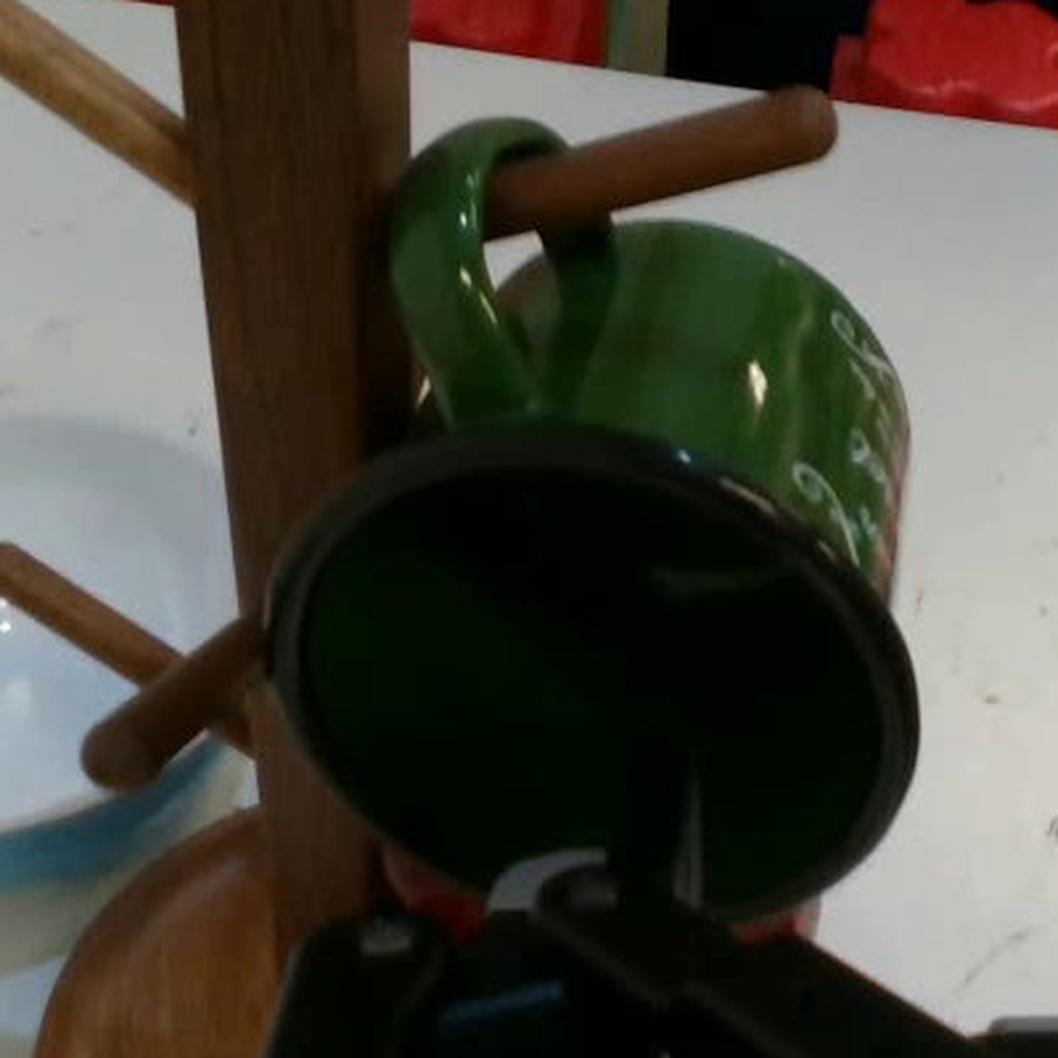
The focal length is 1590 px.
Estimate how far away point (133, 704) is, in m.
0.210
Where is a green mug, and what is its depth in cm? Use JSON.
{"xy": [609, 585], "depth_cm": 27.6}
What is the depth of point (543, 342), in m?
0.223
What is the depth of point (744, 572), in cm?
27.4
